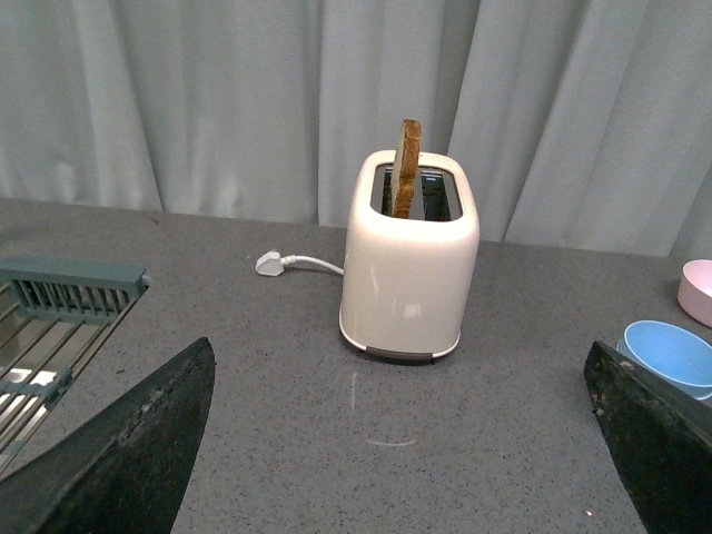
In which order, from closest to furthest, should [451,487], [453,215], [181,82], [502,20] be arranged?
[451,487] < [453,215] < [502,20] < [181,82]

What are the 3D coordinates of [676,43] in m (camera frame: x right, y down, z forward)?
(0.404, -0.289, 0.554)

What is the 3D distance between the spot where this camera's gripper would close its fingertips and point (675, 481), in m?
0.055

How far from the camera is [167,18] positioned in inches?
23.64

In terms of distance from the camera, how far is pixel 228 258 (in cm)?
65.1

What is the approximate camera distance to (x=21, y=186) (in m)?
0.766

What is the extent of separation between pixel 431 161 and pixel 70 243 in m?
0.549

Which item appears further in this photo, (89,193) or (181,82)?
(89,193)

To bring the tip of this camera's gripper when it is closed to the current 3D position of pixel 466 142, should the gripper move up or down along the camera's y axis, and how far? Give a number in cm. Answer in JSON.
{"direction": "up", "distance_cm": 20.9}

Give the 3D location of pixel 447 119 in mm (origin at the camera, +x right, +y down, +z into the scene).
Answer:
(135, -225, 647)

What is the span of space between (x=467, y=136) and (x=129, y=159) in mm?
531

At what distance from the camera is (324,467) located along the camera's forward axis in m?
0.385

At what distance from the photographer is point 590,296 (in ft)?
2.032

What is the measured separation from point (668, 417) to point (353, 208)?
388 millimetres

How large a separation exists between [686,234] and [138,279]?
0.834 metres

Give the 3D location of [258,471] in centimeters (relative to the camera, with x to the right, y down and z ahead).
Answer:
(-8.3, 17.0, 37.9)

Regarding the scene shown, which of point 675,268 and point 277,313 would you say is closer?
point 277,313

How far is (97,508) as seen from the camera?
0.205 ft

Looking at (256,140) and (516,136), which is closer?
(516,136)

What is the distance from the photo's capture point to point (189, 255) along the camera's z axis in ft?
2.153

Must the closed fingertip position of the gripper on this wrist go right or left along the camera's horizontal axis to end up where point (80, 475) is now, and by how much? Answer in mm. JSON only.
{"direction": "left", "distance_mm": 47}

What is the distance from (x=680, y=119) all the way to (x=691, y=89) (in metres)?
0.038

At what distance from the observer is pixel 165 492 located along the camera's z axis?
0.263 ft

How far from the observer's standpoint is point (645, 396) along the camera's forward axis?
0.080 meters

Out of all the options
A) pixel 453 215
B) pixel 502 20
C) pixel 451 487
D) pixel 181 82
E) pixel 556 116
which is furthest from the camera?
pixel 181 82

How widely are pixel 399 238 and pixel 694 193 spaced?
0.541 meters

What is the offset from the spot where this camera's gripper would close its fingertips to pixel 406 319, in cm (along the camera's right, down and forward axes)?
(4.3, 2.6, 35.1)
